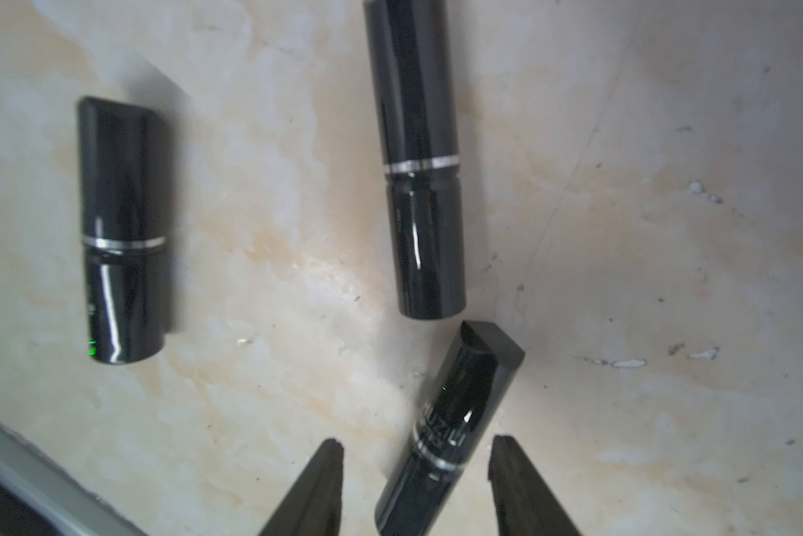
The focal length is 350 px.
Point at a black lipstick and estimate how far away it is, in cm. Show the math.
Location: (453, 426)
Endpoints: (417, 420), (475, 447)
Size in pixels = √((475 − 417)² + (447 − 420)²) = 64 px
Physical size ≈ 1.9 cm
Depth = focal length × physical size ÷ size in pixels = 350 × 1.9 ÷ 64 = 10.4 cm
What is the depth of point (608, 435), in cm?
11.5
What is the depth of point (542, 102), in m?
0.09
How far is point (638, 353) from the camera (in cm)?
10.7
